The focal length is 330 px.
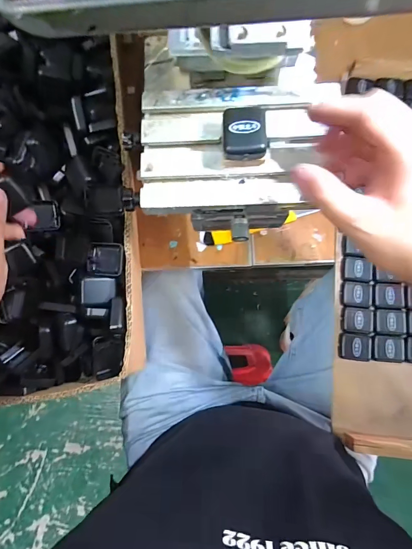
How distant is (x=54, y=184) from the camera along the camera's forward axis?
0.423 meters

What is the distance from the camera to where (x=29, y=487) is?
1.074 metres

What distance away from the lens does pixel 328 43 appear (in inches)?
22.84

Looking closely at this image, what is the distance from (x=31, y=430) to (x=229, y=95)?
122.6cm

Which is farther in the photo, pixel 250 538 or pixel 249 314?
pixel 249 314

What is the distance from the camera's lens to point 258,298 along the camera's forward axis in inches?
46.47

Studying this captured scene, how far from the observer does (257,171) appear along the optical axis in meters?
0.301

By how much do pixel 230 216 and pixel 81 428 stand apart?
3.423ft

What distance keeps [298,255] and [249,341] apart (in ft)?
2.393

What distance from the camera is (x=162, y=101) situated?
0.318m

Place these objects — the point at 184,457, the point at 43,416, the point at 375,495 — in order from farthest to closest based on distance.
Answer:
the point at 43,416
the point at 375,495
the point at 184,457

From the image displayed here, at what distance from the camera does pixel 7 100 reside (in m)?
0.408

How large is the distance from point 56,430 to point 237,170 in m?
1.151

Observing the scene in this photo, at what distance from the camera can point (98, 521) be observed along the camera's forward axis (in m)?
0.241

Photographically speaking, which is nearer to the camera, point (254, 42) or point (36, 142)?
point (254, 42)

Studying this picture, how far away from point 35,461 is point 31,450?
0.123 feet

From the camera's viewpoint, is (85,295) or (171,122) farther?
(85,295)

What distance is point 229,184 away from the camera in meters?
0.313

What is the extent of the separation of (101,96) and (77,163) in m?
0.098

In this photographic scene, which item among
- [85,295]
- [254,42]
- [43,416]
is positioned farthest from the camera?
[43,416]

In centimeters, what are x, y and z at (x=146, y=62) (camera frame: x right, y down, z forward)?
(-7.7, -27.4, 42.3)

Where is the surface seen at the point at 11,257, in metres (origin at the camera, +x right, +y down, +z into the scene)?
(-0.241, -0.021, 0.406)

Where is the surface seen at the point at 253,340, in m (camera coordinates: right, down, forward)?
(0.172, 0.240, 1.190)
